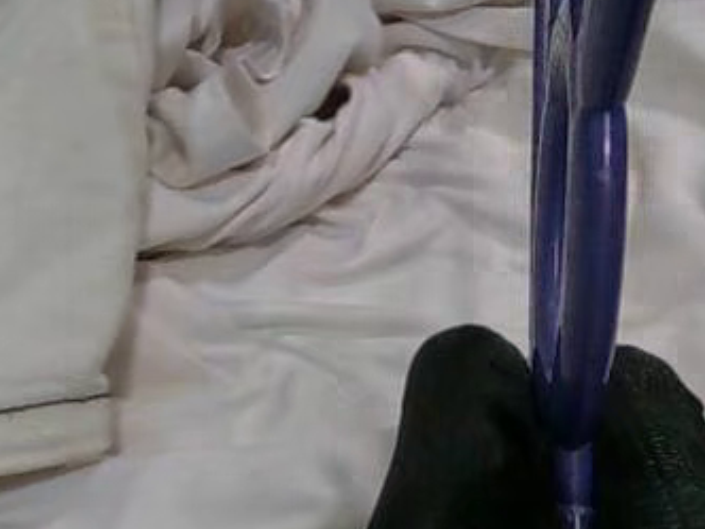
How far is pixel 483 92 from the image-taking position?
1.174ft

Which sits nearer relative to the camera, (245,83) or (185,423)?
(185,423)

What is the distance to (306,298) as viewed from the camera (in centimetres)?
26.6

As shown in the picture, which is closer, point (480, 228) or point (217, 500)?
point (217, 500)

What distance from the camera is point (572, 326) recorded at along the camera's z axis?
7.0 centimetres

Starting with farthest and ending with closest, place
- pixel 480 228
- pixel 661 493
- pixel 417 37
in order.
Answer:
pixel 417 37
pixel 480 228
pixel 661 493

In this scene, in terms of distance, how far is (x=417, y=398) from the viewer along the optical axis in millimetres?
78

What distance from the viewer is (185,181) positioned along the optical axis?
0.858 feet

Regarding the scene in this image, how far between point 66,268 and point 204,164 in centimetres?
6.2

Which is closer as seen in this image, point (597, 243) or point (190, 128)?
point (597, 243)

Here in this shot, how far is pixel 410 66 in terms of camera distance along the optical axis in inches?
13.78

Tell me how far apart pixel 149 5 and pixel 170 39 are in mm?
11

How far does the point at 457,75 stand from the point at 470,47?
13 millimetres

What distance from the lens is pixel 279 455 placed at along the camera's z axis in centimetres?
20.8

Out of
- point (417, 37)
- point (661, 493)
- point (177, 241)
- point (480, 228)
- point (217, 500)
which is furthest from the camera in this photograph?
point (417, 37)

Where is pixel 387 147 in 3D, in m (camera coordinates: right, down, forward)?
(0.014, -0.042, 0.317)

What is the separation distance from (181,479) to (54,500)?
2.7cm

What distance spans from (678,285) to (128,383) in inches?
6.27

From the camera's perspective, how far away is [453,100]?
0.35 m

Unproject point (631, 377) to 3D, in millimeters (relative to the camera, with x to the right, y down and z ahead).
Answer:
(26, 11, 78)

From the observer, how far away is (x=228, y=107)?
27.8 cm

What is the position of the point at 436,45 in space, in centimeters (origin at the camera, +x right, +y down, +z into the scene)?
(3.6, -9.2, 36.6)

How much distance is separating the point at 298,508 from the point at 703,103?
0.21 meters
